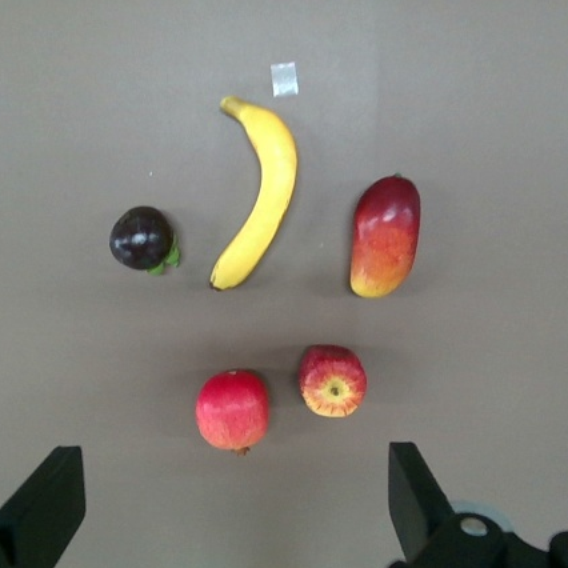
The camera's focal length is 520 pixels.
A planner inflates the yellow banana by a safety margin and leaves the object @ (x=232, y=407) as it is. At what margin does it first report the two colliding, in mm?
roughly 84 mm
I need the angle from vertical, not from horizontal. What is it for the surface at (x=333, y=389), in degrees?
roughly 84°
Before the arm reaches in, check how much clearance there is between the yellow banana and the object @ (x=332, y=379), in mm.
roughly 97 mm
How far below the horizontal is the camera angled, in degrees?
roughly 77°
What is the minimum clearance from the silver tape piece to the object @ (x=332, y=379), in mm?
roughly 251 mm
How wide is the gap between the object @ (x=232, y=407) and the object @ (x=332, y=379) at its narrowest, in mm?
roughly 34 mm
